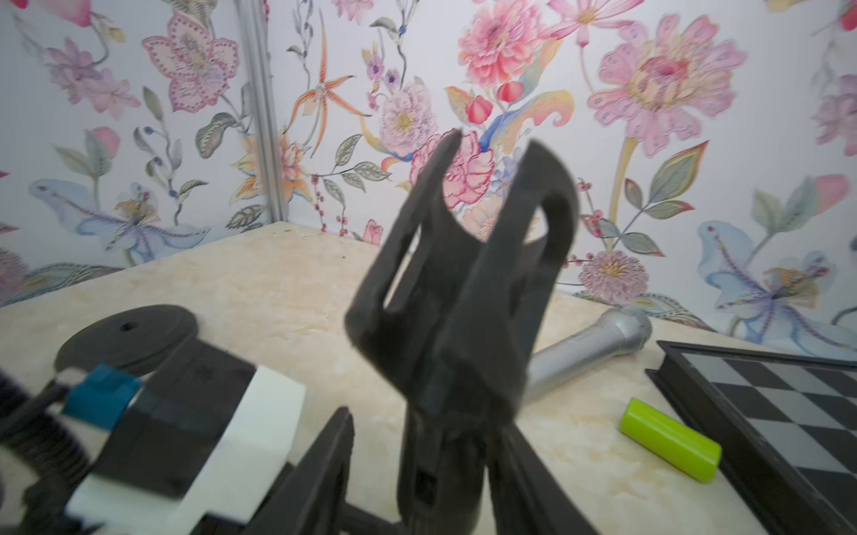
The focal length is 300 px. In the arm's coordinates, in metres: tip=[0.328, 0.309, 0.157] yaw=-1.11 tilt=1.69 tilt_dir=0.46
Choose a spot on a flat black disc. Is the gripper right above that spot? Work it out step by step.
Flat black disc: at (124, 332)
Going straight down, the gripper lands at: (420, 427)
Error right in the image ≈ -0.324 m
Error up in the image ≈ 0.211 m
Image right, in the arm's axes = (cos(yaw), sin(yaw)) = (cos(-1.11), sin(-1.11)) = (0.445, -0.896)
Image up, in the arm's axes = (-sin(yaw), cos(yaw)) = (0.896, 0.445)
Move = error right × image right + error up × image up = -0.324 × (0.445, -0.896) + 0.211 × (0.896, 0.445) = (0.045, 0.384) m
Goal = tip + move = (0.328, 0.309) + (0.045, 0.384) = (0.373, 0.693) m
Distance to move = √(0.045² + 0.384²) = 0.387 m
Lined up (within 0.02 m)? 0.387 ≥ 0.02, so no
